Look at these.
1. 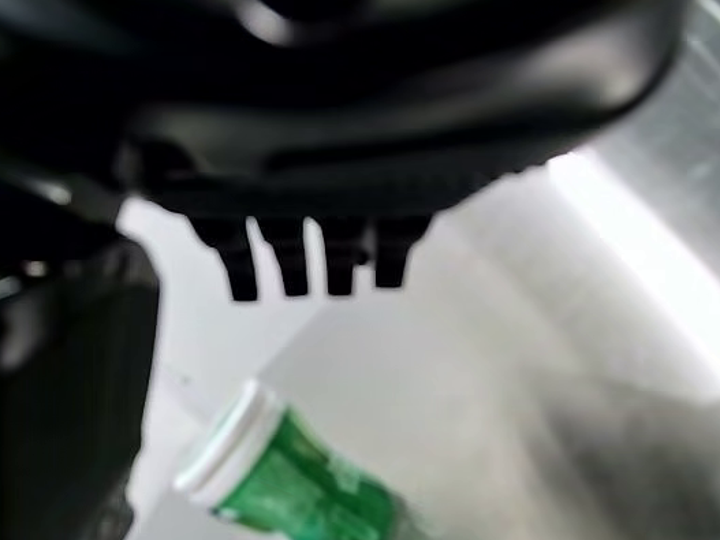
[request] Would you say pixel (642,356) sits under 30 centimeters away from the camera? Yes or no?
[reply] Yes
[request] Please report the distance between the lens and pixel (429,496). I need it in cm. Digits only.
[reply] 17.7
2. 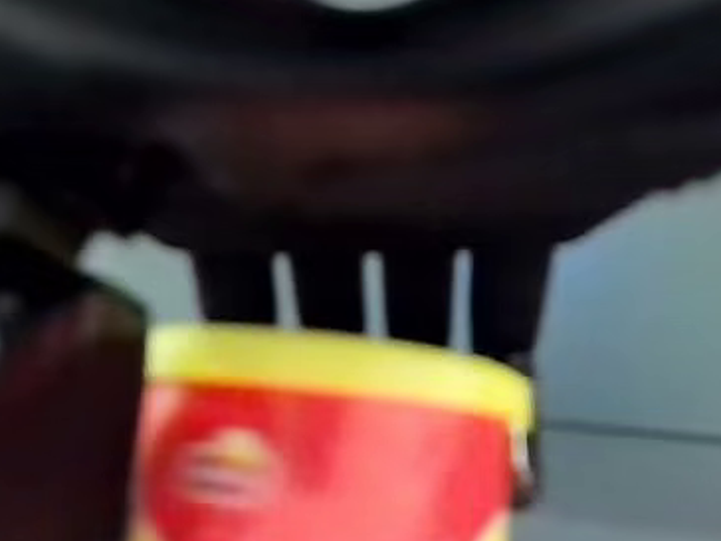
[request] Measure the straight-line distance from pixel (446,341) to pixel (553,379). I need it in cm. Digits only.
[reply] 16.6
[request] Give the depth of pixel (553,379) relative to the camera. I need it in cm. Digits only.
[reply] 27.0
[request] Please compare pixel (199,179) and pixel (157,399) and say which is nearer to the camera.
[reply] pixel (199,179)
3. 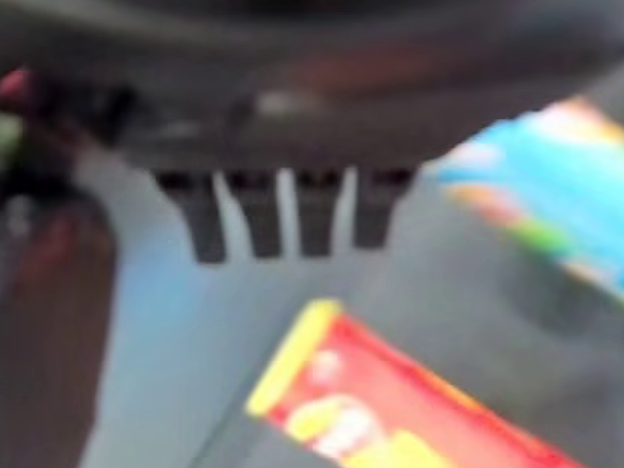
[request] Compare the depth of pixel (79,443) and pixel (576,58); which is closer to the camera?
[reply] pixel (576,58)
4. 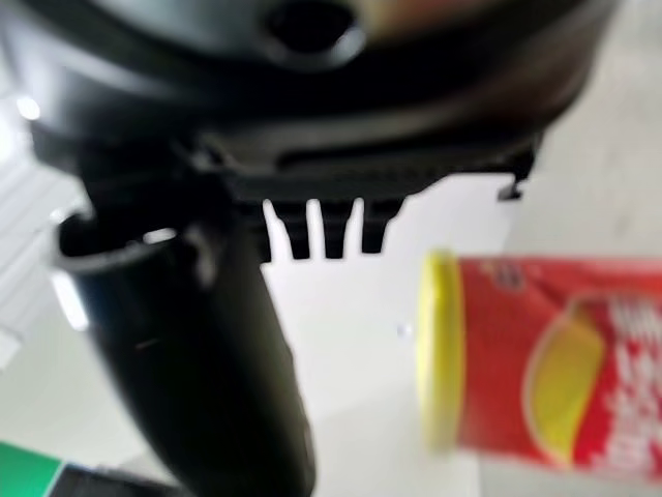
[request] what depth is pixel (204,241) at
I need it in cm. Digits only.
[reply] 7.2
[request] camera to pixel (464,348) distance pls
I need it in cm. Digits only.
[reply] 11.5
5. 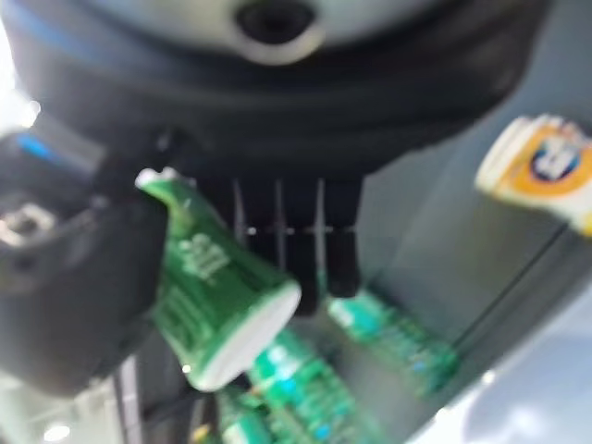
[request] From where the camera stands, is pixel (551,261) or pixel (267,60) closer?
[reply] pixel (267,60)
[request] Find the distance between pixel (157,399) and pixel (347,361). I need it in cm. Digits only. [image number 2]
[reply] 3.0
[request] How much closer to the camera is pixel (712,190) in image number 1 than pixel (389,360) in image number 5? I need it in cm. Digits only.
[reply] 17.5
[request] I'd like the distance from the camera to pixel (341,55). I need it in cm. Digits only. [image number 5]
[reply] 5.0
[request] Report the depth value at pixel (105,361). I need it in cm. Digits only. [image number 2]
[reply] 7.9
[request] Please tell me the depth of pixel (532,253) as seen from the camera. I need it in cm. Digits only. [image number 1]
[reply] 22.8
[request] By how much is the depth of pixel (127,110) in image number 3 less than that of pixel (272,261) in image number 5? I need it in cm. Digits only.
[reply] 4.4
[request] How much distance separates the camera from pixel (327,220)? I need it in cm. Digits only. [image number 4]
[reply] 15.9
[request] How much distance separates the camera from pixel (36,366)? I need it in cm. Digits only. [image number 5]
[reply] 6.4
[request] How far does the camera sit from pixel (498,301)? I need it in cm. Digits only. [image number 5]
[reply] 30.0
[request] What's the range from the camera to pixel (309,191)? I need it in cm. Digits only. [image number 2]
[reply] 6.7
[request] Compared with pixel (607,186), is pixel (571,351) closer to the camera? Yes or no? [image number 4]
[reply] Yes
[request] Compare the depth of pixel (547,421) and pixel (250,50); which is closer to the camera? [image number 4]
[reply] pixel (250,50)
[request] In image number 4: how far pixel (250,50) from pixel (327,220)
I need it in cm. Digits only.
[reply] 11.3
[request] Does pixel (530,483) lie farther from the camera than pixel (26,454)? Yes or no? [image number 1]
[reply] Yes
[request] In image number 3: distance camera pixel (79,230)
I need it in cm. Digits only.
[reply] 8.0
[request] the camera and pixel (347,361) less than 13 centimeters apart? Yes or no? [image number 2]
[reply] Yes
